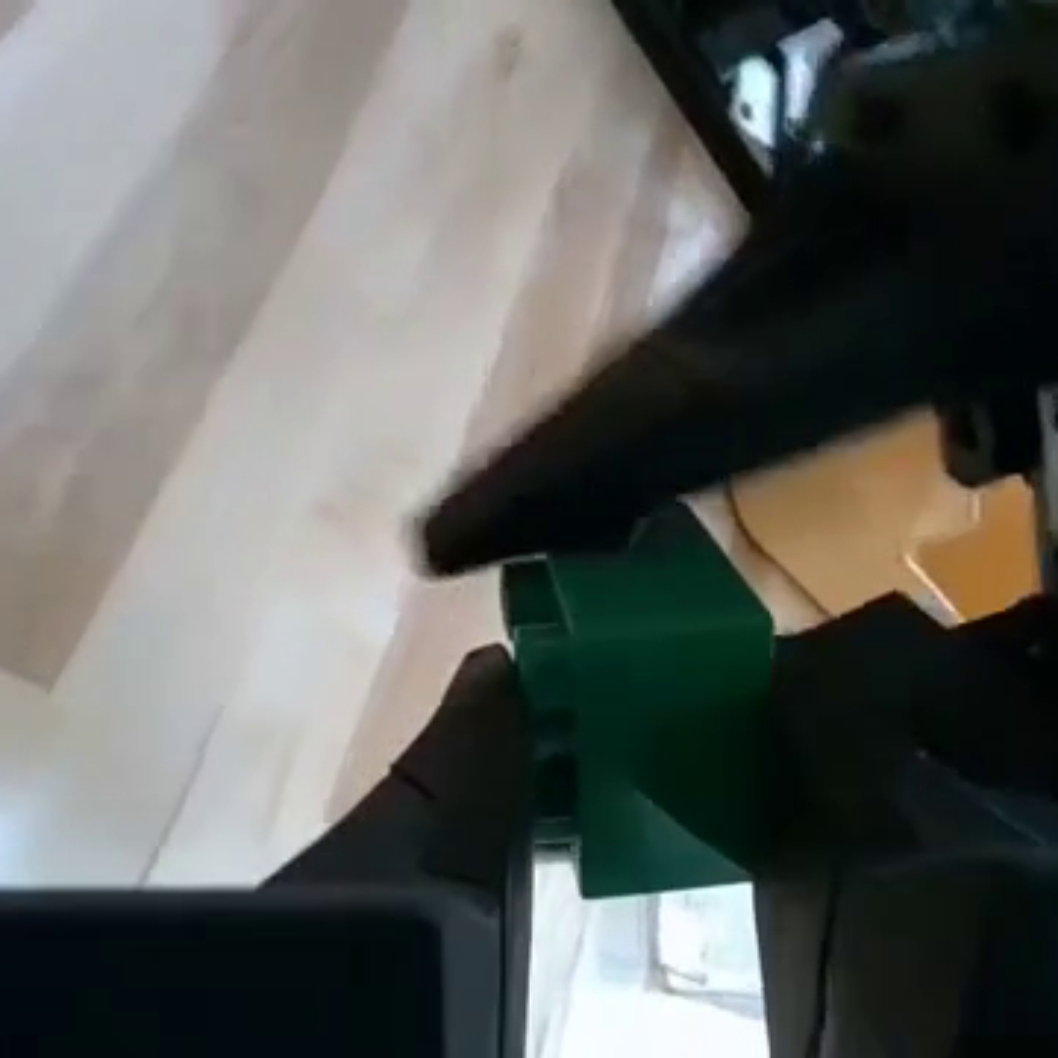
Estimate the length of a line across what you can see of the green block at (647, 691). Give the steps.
Real size ≈ 3.6 cm
Endpoints: (627, 549), (677, 889)
Size in the image = √((677 - 627)² + (889 - 549)²) = 344 px
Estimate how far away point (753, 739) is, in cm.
8.0
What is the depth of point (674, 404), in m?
0.106
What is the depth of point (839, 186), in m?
0.108
